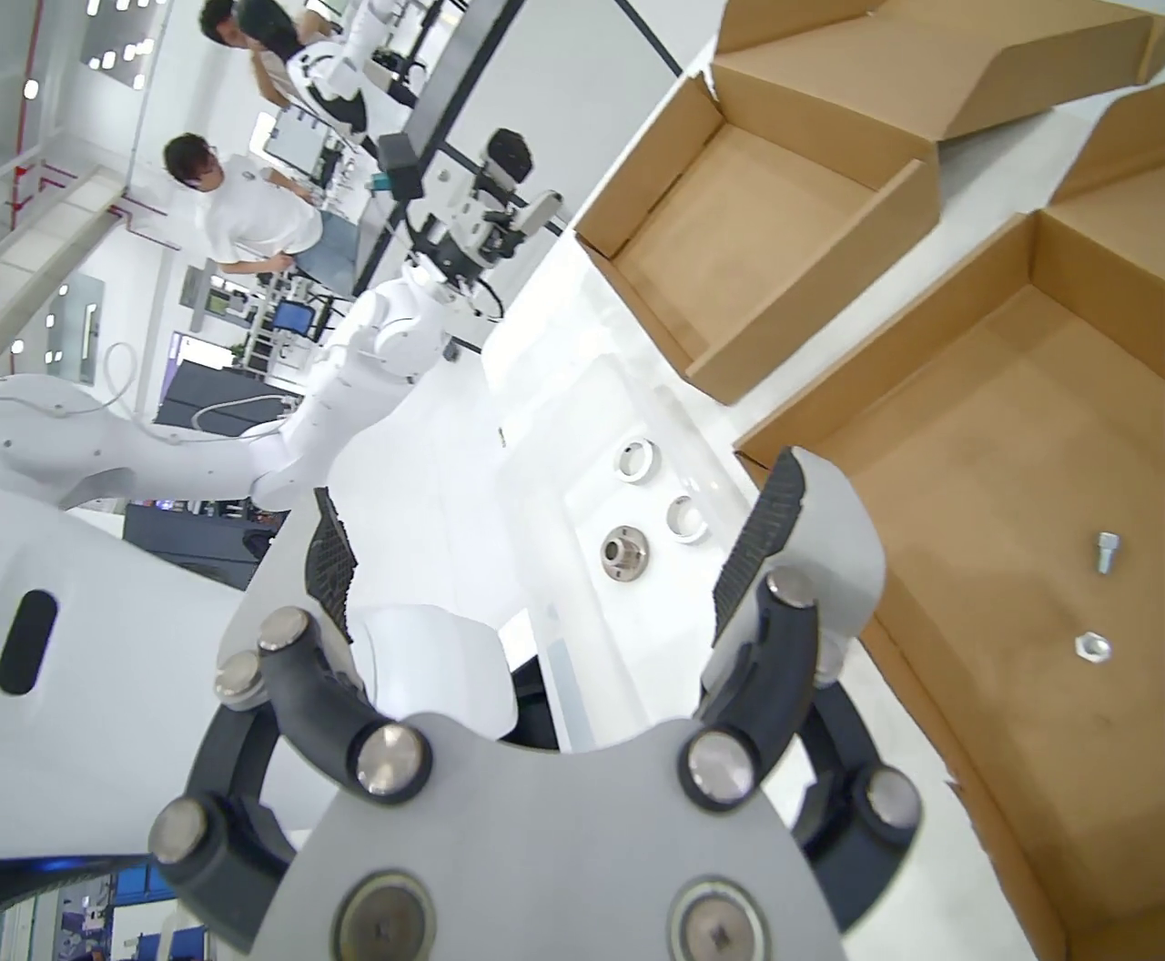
How wide is the metal flange, so I know how far to open the claw?
=> 50 millimeters.
